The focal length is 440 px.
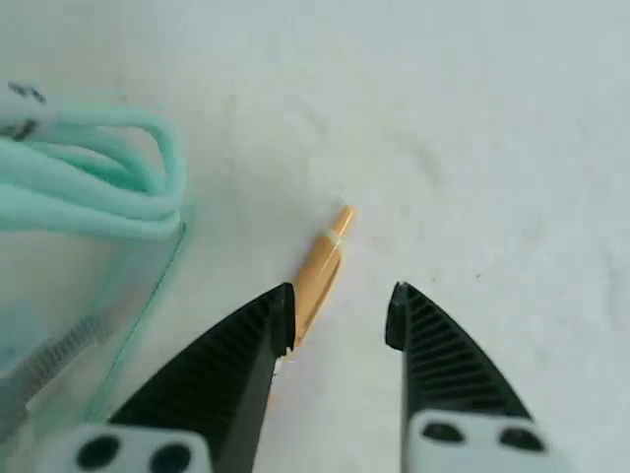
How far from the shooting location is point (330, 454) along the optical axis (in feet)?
0.60

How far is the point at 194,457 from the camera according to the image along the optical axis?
0.231ft

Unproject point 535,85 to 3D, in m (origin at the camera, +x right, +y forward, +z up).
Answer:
(0.079, 0.168, 0.057)

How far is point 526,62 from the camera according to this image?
0.17 m

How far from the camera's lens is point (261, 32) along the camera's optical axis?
0.17m

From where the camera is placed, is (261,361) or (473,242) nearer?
(261,361)

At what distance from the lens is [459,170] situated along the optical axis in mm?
172

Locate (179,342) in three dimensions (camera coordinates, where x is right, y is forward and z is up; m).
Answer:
(-0.060, 0.185, -0.044)

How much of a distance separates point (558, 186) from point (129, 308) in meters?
0.18

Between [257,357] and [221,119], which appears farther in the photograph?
[221,119]

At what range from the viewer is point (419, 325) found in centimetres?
11.6

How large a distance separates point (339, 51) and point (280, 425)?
15.1cm

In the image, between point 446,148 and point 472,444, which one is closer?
point 472,444

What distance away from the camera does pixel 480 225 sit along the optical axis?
0.17 m

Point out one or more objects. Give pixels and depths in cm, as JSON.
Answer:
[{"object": "pen", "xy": [319, 276], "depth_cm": 17.3}]

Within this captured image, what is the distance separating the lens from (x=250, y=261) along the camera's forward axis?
0.590 ft

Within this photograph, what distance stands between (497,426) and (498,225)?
0.11 meters

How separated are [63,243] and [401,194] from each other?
0.459ft
